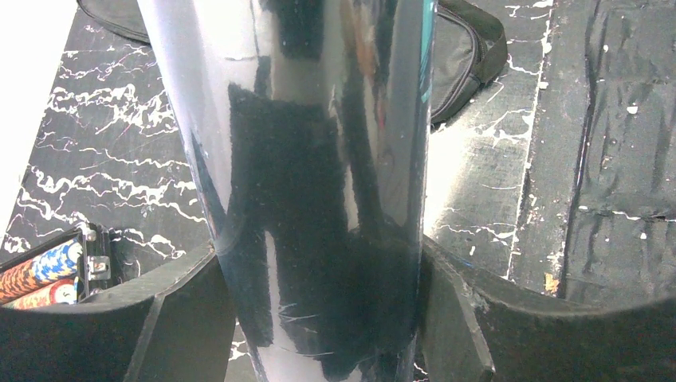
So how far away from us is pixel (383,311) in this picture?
I'd estimate 101 millimeters.
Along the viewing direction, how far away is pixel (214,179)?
81 millimeters.
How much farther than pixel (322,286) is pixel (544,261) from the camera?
By about 167 millimeters.
